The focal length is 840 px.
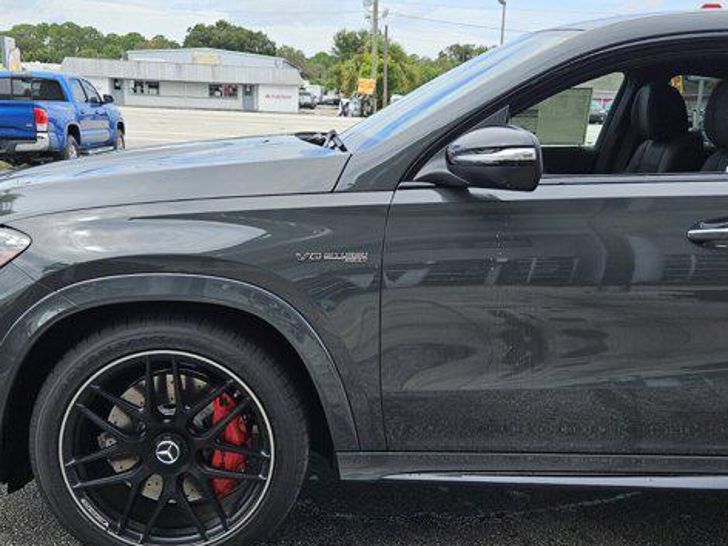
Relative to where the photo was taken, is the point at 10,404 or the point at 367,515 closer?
the point at 10,404

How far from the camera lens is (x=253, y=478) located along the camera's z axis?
2.65 m

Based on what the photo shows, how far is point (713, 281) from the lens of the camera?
8.10ft

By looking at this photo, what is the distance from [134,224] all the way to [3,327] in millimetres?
504

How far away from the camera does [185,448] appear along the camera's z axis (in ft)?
8.72

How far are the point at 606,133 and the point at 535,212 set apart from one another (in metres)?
1.40

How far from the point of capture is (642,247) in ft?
8.13

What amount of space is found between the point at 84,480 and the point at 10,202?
36.0 inches

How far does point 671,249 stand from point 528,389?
597mm

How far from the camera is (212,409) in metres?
2.65

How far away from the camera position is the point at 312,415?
9.07 ft

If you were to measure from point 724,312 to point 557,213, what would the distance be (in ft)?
1.89

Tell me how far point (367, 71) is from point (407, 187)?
77.6 m

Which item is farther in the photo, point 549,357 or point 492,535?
point 492,535

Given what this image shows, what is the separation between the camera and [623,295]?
2478mm

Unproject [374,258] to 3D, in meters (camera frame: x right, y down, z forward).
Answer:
(0.03, -0.04, 2.49)

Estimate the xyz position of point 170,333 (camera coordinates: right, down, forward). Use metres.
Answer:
(-0.59, 0.18, 2.53)

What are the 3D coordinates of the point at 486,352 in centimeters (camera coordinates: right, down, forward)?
(37, 24, 252)

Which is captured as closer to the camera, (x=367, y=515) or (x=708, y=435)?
(x=708, y=435)

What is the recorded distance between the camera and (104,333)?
255cm

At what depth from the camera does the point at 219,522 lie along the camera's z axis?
2.70 meters
